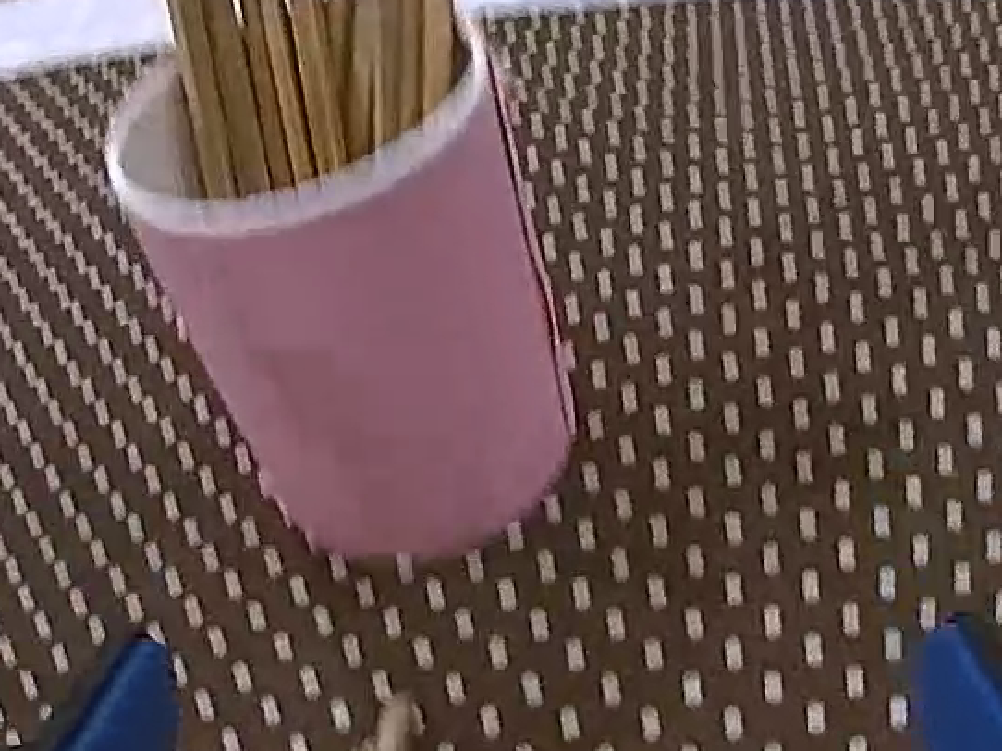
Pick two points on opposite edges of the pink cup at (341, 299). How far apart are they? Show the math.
Physical span ≈ 7.3 cm
Edge pixels: (189, 338), (537, 249)
Apparent span = √((537 − 189)² + (338 − 249)²) = 359 px
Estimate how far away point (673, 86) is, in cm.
37.3
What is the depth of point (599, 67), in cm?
38.8
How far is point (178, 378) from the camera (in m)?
0.321
